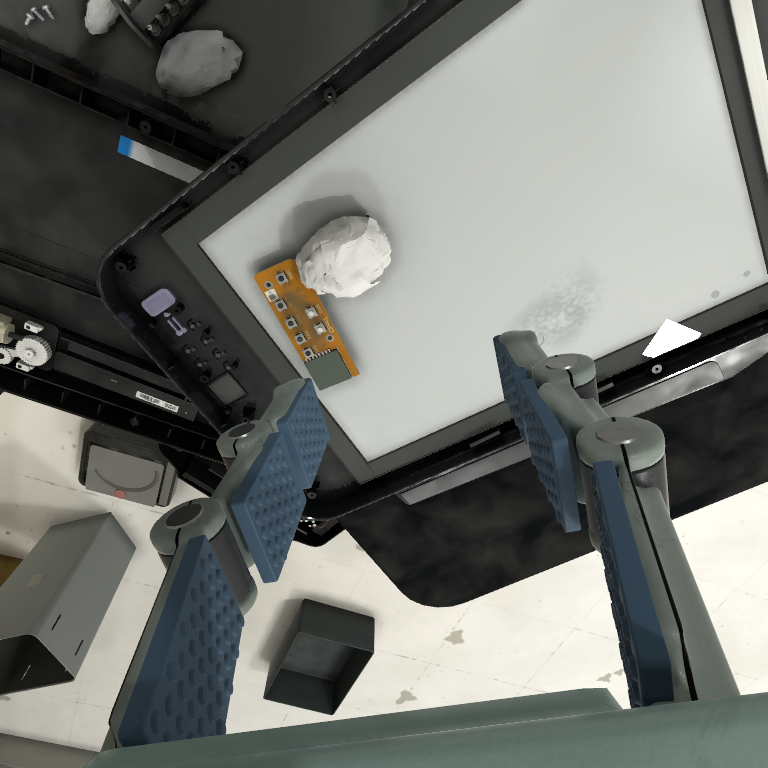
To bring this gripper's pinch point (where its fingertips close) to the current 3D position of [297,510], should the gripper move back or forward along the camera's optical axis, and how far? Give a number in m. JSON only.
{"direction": "back", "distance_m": 0.019}

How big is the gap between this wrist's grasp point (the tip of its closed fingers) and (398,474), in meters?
0.253

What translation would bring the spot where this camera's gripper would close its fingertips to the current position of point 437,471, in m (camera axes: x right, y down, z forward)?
(0.032, 0.054, 0.227)

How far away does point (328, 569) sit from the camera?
134.5 cm

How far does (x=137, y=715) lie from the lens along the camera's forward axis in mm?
74

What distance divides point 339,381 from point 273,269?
0.085 metres

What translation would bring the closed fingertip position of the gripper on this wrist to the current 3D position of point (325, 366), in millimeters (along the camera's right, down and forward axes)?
(-46, -21, 188)

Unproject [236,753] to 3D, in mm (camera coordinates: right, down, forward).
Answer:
(-14, 35, 51)

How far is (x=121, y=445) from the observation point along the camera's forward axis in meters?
1.117

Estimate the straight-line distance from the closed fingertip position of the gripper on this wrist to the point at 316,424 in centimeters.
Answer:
3.3

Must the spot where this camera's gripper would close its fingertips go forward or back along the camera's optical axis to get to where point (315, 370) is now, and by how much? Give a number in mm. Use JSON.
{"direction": "forward", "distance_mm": 189}

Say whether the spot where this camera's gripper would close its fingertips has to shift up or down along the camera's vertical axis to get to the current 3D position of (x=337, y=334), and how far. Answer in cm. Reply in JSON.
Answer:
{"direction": "up", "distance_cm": 4.1}

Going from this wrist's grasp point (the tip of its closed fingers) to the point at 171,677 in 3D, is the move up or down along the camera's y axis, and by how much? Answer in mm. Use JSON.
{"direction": "down", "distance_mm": 35}

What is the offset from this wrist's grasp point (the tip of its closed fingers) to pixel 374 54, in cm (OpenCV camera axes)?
(-1.2, -18.1, 11.3)

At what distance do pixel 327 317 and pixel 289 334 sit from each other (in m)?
0.028

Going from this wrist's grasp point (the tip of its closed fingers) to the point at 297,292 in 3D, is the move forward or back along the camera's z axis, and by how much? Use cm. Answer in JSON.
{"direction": "forward", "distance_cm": 16.5}

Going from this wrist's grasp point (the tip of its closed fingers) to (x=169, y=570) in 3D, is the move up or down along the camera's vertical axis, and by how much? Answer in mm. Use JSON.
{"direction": "down", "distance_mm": 26}

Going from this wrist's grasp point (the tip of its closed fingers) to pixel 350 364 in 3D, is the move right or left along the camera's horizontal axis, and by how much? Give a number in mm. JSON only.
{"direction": "left", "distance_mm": 29}

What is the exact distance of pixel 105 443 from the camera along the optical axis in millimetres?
1114

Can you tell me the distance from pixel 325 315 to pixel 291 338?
0.028 metres
